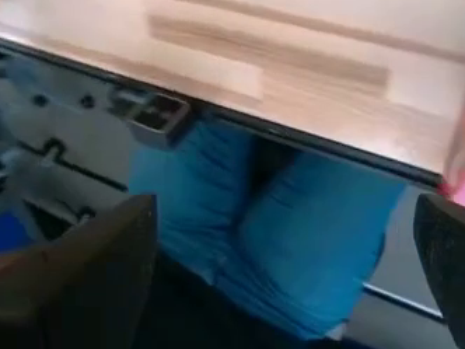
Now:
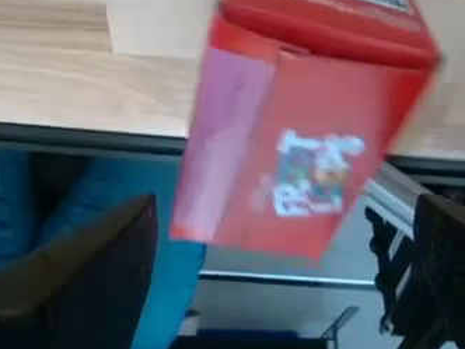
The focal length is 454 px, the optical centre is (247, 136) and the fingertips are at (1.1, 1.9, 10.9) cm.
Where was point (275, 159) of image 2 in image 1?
out of view
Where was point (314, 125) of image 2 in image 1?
out of view
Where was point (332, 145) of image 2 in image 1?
out of view
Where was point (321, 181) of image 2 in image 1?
out of view
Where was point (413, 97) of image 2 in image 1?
out of view
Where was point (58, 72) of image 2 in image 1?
[341, 104]
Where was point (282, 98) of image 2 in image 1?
out of view
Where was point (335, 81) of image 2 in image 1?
out of view
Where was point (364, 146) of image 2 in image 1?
out of view
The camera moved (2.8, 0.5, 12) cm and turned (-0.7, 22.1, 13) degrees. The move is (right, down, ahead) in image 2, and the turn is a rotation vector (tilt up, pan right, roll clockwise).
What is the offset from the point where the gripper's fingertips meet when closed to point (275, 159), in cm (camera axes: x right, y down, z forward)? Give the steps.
In image 1: out of view, so can't triangulate
Depth by eye ~ 10.3 cm
Right of the camera = (x - centre x) * depth / focal length = (275 - 247) * 10.3 / 454 = 0.6 cm
Down from the camera = (y - centre y) * depth / focal length = (159 - 136) * 10.3 / 454 = 0.5 cm
From the fingertips = (right, down, depth) - fingertips = (0.6, 0.5, 10.3) - (1.1, 1.9, 10.9) = (-0.5, -1.4, -0.6) cm
Would the fingertips close on that exact spot? maybe
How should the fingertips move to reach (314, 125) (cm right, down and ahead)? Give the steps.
In image 1: out of view, so can't triangulate
Depth by eye ~ 9.7 cm
Right of the camera = (x - centre x) * depth / focal length = (314 - 247) * 9.7 / 454 = 1.4 cm
Down from the camera = (y - centre y) * depth / focal length = (125 - 136) * 9.7 / 454 = -0.2 cm
From the fingertips = (right, down, depth) - fingertips = (1.4, -0.2, 9.7) - (1.1, 1.9, 10.9) = (0.3, -2.1, -1.2) cm
Would the fingertips close on that exact spot? no
